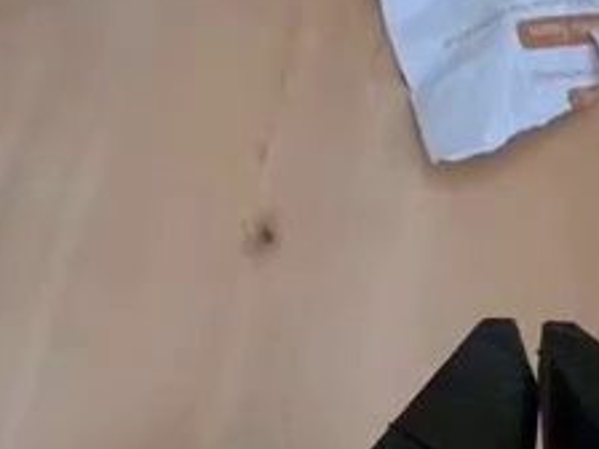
- Give the 3D distance separating the surface at <490, 420> and the surface at <292, 148>. Tell me briefly.
- approx 194mm
- Between the surface at <410, 257> and the surface at <378, 402>, what's the distance? Tell me briefly.
- Approximately 43mm.
- I'd like to know the distance between the surface at <167, 436> and the surface at <102, 49>. Tell me briefly.
- It's about 116mm.
- Which is closer: the surface at <298, 28>, the surface at <167, 436>? Tell me briefly.
- The surface at <167, 436> is the nearer one.
- How much distance separates the camera from the surface at <292, 148>? Tell me briefly.
- Roughly 265mm from the viewpoint.
- closest to cam between the surface at <410, 257> and the surface at <490, 420>? Tell me briefly.
- The surface at <490, 420>, it seems.
